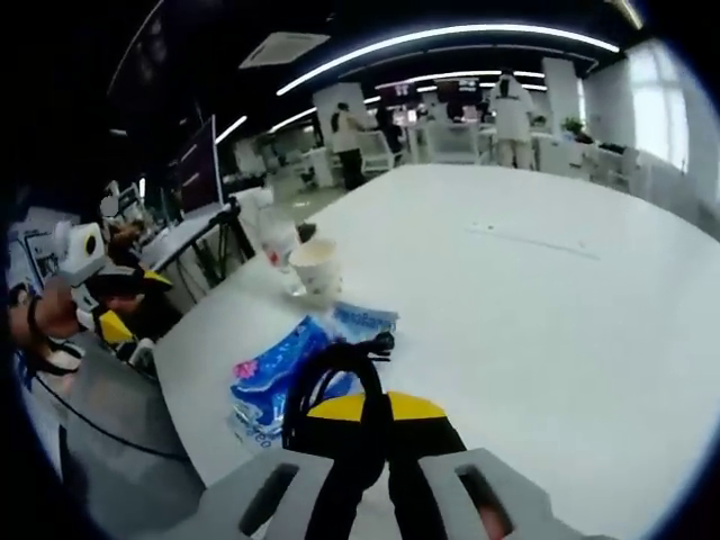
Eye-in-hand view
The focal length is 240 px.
The distance from the camera to point (242, 176) is 4.040m.
Measured in 3D, the distance from point (520, 190) to point (415, 97) is 3.233m.
Of point (520, 190) and point (415, 97), the one nearer the lens is point (520, 190).
The depth of point (505, 163) is 2.162m.
The estimated distance from point (505, 163) to point (242, 176) is 4.652m.
The distance between the lens and point (513, 186) is 0.603m.
